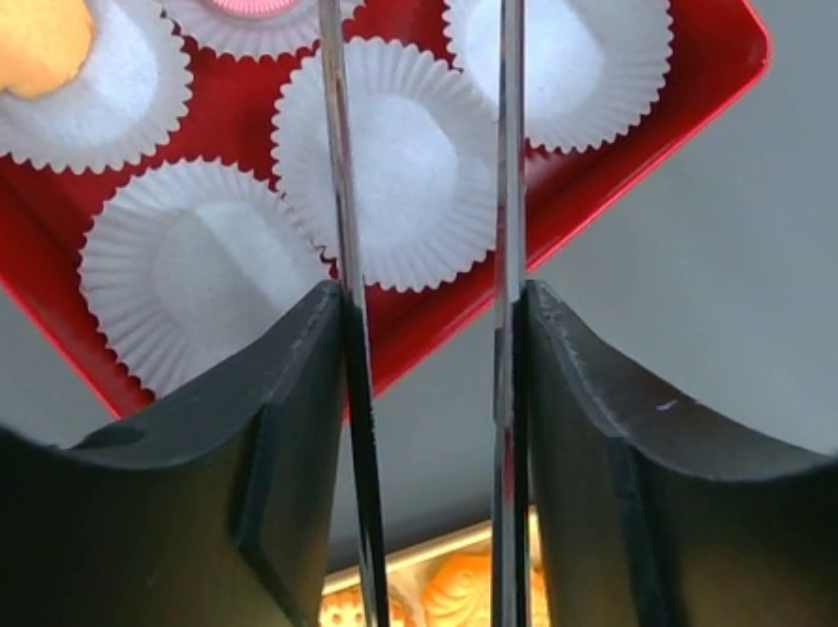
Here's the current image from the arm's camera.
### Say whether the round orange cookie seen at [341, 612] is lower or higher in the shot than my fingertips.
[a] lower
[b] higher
a

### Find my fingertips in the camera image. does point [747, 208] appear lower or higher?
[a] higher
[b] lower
a

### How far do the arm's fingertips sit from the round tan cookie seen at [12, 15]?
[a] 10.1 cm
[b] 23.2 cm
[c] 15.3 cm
c

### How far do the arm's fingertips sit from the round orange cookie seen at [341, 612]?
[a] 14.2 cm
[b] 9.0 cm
a

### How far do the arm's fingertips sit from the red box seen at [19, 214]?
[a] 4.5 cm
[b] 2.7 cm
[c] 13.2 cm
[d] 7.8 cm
c

